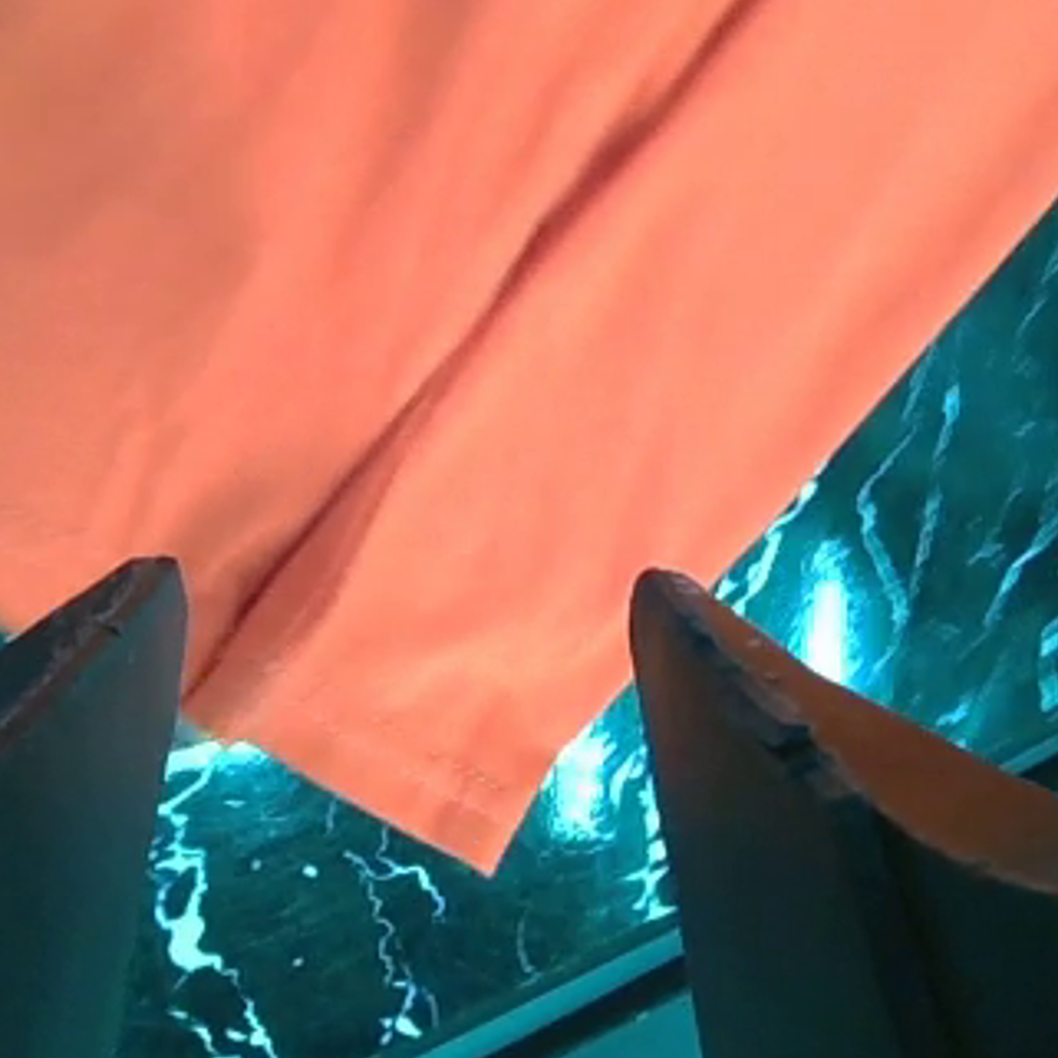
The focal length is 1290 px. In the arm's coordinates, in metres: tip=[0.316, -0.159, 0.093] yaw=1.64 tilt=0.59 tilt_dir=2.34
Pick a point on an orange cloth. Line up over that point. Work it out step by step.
Orange cloth: pixel (489, 67)
Spot straight below the gripper: (185, 332)
Offset right in the picture ≈ 0.057 m
Offset up in the picture ≈ 0.039 m
Picture right, in the arm's axes = (cos(yaw), sin(yaw)) = (cos(1.64), sin(1.64)) = (-0.069, 0.998)
Picture up, in the arm's axes = (-sin(yaw), cos(yaw)) = (-0.998, -0.069)
Move = offset right × picture right + offset up × picture up = 0.057 × (-0.069, 0.998) + 0.039 × (-0.998, -0.069) = (-0.043, 0.054) m
New position = tip + move = (0.316, -0.159) + (-0.043, 0.054) = (0.273, -0.105) m
Distance to move = √((-0.043)² + 0.054²) = 0.069 m
Lined up to begin with (within 0.02 m)? 0.069 ≥ 0.02, so no
